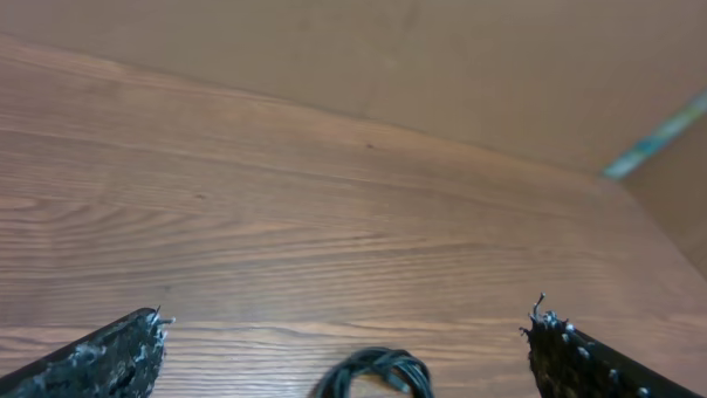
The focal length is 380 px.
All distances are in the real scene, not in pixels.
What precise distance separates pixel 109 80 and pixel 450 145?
0.565m

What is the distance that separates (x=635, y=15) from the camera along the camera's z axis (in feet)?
2.076

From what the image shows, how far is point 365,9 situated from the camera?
53.9cm

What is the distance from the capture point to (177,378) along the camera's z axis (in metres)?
0.301

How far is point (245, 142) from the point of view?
51.3 cm

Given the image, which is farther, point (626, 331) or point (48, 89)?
point (626, 331)

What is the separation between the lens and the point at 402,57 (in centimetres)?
60.8

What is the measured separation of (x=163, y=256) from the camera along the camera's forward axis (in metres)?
0.362

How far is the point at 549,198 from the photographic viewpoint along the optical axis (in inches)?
29.98

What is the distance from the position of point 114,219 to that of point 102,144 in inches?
4.18

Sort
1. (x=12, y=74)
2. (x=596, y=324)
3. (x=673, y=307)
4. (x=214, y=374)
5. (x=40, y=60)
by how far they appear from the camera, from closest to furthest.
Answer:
(x=214, y=374) < (x=12, y=74) < (x=40, y=60) < (x=596, y=324) < (x=673, y=307)

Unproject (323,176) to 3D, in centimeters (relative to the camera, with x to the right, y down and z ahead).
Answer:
(-4.2, -3.2, 53.0)

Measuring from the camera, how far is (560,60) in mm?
673

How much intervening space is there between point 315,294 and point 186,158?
0.224 metres

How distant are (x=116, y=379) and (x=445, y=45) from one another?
0.630 metres

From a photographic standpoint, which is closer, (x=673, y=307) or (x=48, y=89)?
(x=48, y=89)

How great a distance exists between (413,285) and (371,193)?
0.147 m

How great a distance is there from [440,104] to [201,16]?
1.362 feet

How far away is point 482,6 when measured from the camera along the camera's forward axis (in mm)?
570

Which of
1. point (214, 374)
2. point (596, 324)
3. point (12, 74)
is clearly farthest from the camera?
point (596, 324)

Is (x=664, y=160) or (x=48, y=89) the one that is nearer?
(x=48, y=89)

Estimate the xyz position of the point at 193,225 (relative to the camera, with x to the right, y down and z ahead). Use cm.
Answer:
(-16.8, 2.8, 39.8)

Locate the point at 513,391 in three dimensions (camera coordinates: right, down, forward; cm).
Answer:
(17.8, 21.5, 42.2)
